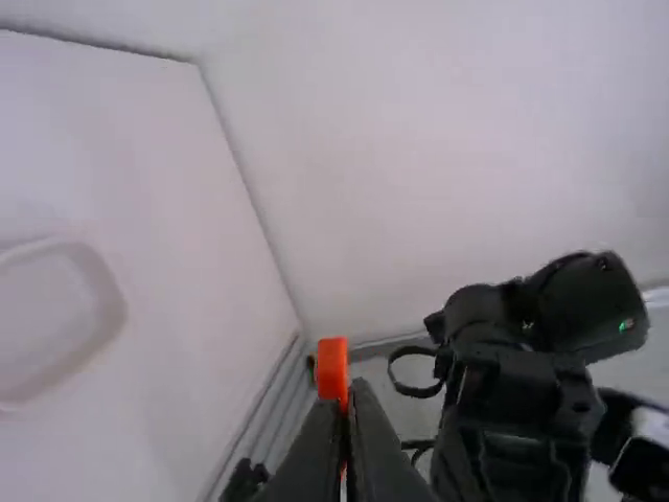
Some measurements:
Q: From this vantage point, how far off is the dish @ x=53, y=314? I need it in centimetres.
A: 46.0 centimetres
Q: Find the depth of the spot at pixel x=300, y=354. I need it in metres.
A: 0.995 metres
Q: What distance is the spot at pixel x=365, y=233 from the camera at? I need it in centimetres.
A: 97.0 centimetres
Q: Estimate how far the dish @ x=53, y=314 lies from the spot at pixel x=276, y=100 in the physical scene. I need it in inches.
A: 25.0 inches
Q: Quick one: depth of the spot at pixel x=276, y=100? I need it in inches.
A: 35.8 inches
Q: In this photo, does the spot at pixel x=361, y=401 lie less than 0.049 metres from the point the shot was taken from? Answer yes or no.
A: No
